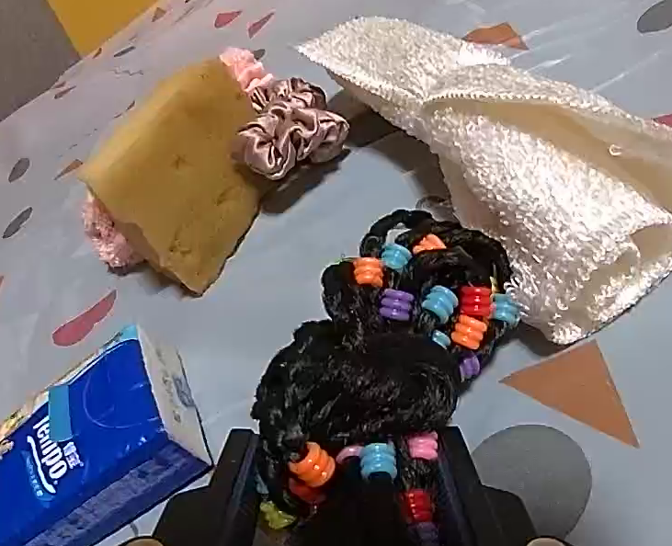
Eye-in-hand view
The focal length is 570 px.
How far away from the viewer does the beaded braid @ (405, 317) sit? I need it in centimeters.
12.1 centimetres
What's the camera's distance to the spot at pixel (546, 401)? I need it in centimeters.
12.1 centimetres
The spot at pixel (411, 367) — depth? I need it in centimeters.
11.2 centimetres
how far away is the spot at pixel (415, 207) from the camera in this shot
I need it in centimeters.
18.9 centimetres
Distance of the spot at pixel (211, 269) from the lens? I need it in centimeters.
21.1 centimetres
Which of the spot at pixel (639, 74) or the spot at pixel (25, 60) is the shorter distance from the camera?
The spot at pixel (639, 74)
